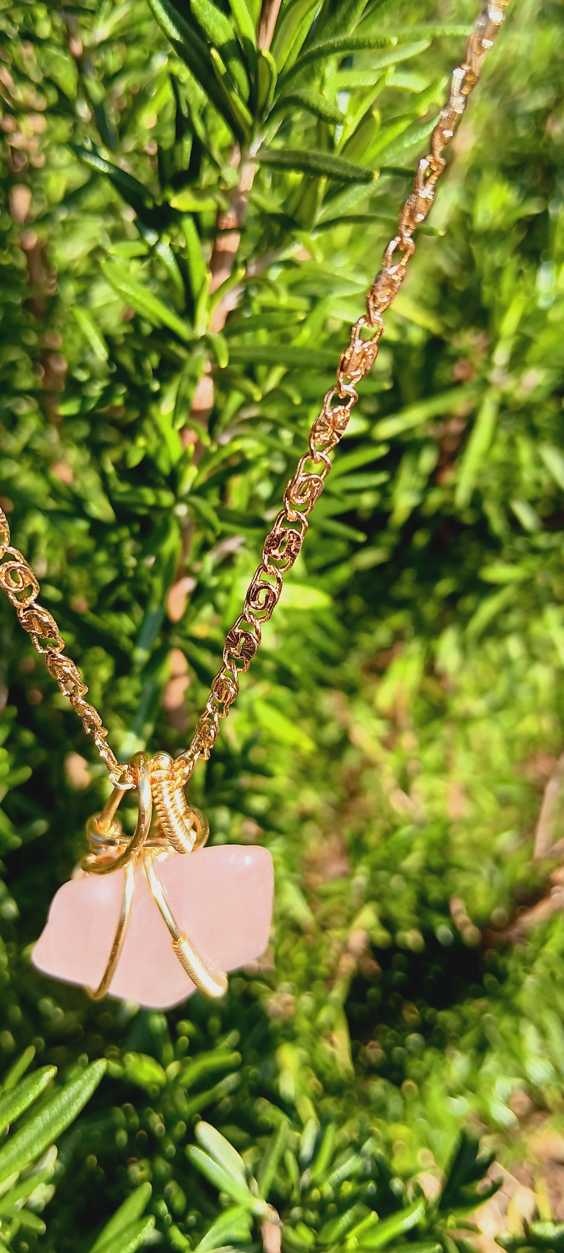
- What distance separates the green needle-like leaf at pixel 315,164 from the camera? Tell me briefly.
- Estimated at 154 mm.
